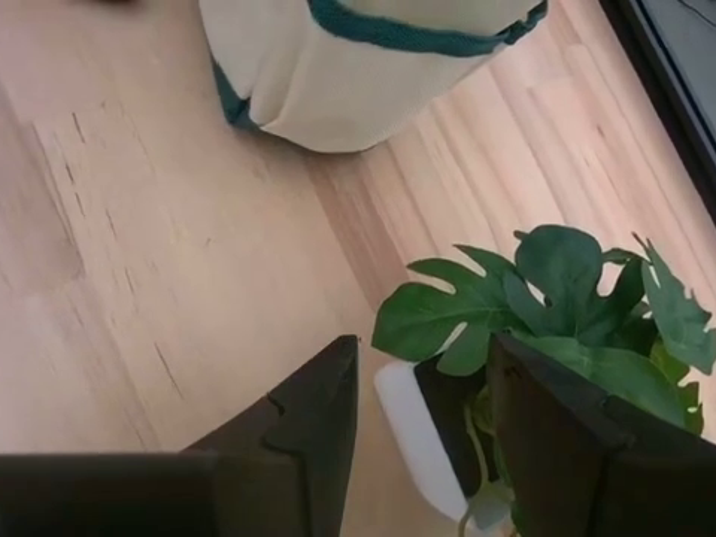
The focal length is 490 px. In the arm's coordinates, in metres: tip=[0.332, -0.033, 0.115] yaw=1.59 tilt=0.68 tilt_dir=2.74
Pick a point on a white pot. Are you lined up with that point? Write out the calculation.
White pot: at (393, 390)
Going straight down, the gripper lands at: (379, 363)
Gap right in the image ≈ 0.030 m
Gap up in the image ≈ -0.007 m
Image right, in the arm's axes = (cos(yaw), sin(yaw)) = (cos(1.59), sin(1.59)) = (-0.019, 1.000)
Image up, in the arm's axes = (-sin(yaw), cos(yaw)) = (-1.000, -0.019)
Move = gap right × image right + gap up × image up = 0.030 × (-0.019, 1.000) + (-0.007) × (-1.000, -0.019) = (0.006, 0.030) m
New position = tip + move = (0.332, -0.033) + (0.006, 0.030) = (0.338, -0.003) m
Distance to move = √(0.006² + 0.030²) = 0.031 m
Lined up (within 0.02 m)? 0.031 ≥ 0.02, so no
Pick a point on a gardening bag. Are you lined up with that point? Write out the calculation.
Gardening bag: at (330, 66)
Going straight down, the gripper lands at: (379, 363)
Gap right in the image ≈ -0.015 m
Gap up in the image ≈ 0.102 m
Image right, in the arm's axes = (cos(yaw), sin(yaw)) = (cos(1.59), sin(1.59)) = (-0.019, 1.000)
Image up, in the arm's axes = (-sin(yaw), cos(yaw)) = (-1.000, -0.019)
Move = gap right × image right + gap up × image up = -0.015 × (-0.019, 1.000) + 0.102 × (-1.000, -0.019) = (-0.102, -0.017) m
New position = tip + move = (0.332, -0.033) + (-0.102, -0.017) = (0.230, -0.050) m
Distance to move = √((-0.102)² + (-0.017)²) = 0.103 m
Lined up (within 0.02 m)? 0.103 ≥ 0.02, so no
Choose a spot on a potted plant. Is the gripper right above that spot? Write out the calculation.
Potted plant: at (631, 337)
Going straight down, the gripper lands at: (379, 363)
Gap right in the image ≈ 0.072 m
Gap up in the image ≈ 0.008 m
Image right, in the arm's axes = (cos(yaw), sin(yaw)) = (cos(1.59), sin(1.59)) = (-0.019, 1.000)
Image up, in the arm's axes = (-sin(yaw), cos(yaw)) = (-1.000, -0.019)
Move = gap right × image right + gap up × image up = 0.072 × (-0.019, 1.000) + 0.008 × (-1.000, -0.019) = (-0.009, 0.072) m
New position = tip + move = (0.332, -0.033) + (-0.009, 0.072) = (0.323, 0.039) m
Distance to move = √((-0.009)² + 0.072²) = 0.073 m
Lined up (within 0.02 m)? 0.073 ≥ 0.02, so no
